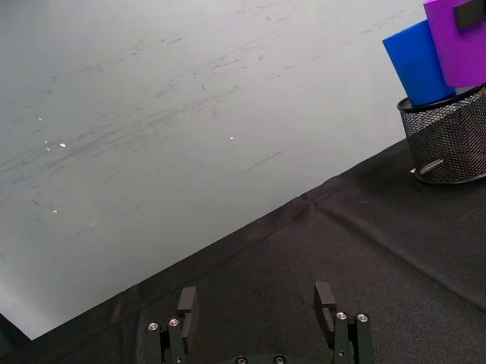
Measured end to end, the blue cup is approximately 0.082 metres.
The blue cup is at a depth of 0.297 metres.
